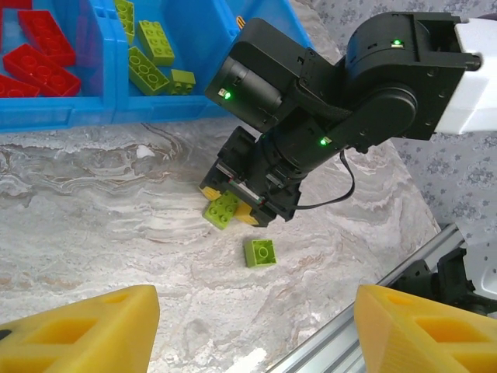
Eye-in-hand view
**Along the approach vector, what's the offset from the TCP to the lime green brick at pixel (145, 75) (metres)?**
~0.347 m

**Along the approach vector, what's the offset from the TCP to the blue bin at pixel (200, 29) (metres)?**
~0.395 m

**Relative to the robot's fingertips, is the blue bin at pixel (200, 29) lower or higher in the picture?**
higher

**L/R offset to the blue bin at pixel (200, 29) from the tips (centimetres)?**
7.6 cm left

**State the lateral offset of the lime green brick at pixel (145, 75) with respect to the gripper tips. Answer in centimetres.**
14.4 cm left

